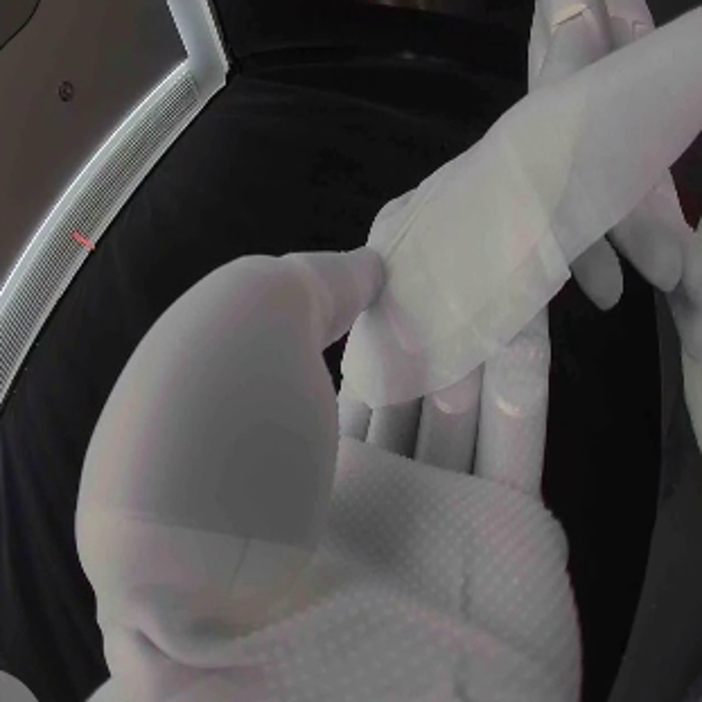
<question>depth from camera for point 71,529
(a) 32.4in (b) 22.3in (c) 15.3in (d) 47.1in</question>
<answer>(b) 22.3in</answer>
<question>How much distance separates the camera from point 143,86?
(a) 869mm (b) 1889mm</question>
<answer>(a) 869mm</answer>
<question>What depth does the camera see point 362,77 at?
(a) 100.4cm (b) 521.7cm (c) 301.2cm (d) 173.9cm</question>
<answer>(a) 100.4cm</answer>
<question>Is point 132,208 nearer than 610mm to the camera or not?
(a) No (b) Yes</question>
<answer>(a) No</answer>
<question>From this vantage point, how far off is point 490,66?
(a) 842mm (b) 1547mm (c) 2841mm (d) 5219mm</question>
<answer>(a) 842mm</answer>
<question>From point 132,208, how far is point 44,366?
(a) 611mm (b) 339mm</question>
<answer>(a) 611mm</answer>
